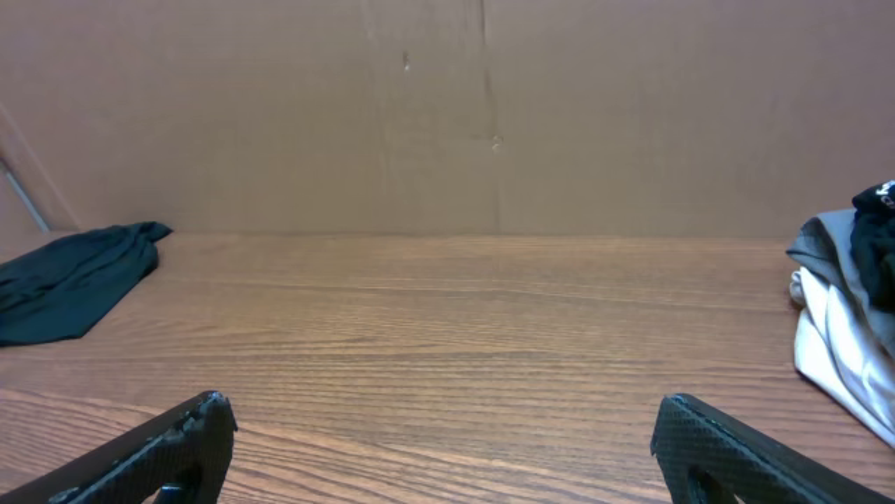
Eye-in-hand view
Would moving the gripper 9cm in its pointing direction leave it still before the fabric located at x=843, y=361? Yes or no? Yes
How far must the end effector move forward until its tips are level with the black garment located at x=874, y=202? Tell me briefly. 25.7cm more.
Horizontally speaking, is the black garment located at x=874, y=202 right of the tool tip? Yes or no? Yes
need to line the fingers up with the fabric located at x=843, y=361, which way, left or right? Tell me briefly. Pretty sure it's right.
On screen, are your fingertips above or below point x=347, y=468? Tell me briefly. The fingertips appear above point x=347, y=468 in the picture.
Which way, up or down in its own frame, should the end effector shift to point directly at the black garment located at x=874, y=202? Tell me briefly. The gripper should go down.
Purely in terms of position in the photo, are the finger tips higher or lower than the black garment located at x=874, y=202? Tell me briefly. The finger tips are lower in the photo.
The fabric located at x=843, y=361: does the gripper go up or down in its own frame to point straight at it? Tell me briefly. Shift down.
